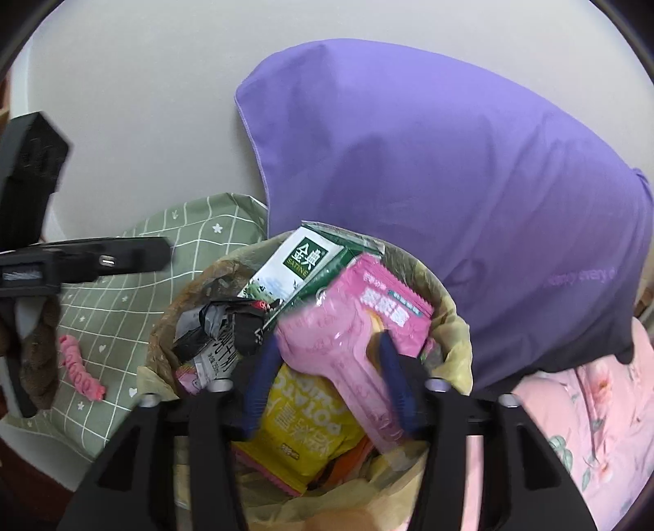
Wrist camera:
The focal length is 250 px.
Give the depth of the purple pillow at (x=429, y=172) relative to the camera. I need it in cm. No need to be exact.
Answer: 21
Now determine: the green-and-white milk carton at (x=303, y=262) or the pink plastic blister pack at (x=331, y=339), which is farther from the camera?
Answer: green-and-white milk carton
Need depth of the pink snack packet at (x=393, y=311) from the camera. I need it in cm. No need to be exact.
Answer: 14
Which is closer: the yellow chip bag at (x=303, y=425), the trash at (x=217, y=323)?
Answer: yellow chip bag
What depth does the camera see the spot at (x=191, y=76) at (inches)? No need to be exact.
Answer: 9
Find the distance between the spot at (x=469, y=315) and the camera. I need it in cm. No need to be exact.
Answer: 31
